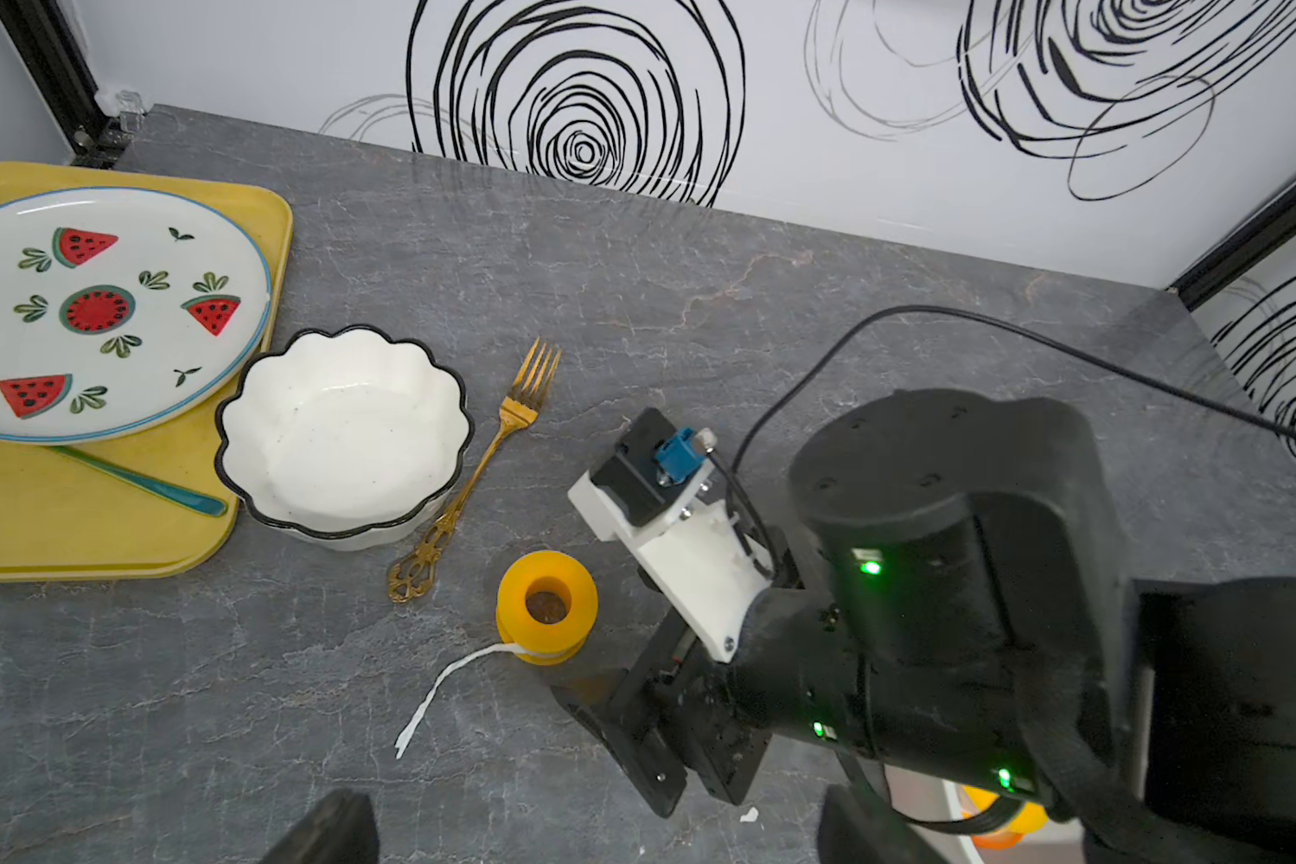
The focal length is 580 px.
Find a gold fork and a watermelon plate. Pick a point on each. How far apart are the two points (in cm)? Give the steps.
Gold fork: pixel (481, 470), depth ≈ 38.9 cm
Watermelon plate: pixel (76, 316), depth ≈ 37.7 cm
Gap in the image plane ≈ 27.8 cm
Depth gap = 38.9 − 37.7 = 1.2 cm
Total distance = √(gap in the image plane² + depth gap²) = √(27.8² + 1.2²) = 27.8 cm
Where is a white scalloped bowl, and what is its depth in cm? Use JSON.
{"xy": [345, 434], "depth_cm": 37.5}
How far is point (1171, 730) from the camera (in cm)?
14.8
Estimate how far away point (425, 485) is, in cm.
36.5
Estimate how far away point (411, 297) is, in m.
0.456
